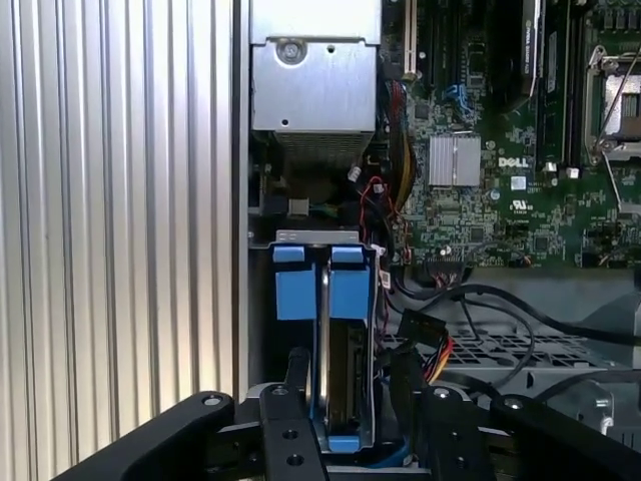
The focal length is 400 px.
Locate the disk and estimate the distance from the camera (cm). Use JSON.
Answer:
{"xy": [335, 331], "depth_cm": 22.1}

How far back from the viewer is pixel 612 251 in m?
0.349

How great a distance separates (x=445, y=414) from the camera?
105 millimetres

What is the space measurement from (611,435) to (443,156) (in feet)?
0.790

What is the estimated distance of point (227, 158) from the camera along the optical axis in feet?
1.191

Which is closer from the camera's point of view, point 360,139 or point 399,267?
point 360,139

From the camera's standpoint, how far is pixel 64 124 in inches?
14.10

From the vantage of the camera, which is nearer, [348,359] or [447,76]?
[348,359]

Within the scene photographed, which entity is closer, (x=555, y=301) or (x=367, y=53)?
(x=367, y=53)

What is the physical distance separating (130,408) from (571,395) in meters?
0.363

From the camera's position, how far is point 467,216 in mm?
348

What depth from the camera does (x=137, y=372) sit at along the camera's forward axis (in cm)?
36.9

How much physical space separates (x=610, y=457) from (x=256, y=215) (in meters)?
0.180

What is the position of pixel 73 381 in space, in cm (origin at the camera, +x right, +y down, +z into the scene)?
(-23.2, 12.8, 37.0)

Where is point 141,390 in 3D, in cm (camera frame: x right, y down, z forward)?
(-16.7, 13.6, 37.0)

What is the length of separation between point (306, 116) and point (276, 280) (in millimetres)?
86

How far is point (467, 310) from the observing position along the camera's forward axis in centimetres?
36.4

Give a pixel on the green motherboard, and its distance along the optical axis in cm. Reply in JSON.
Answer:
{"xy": [500, 180], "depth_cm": 34.7}

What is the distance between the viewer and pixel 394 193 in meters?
0.295
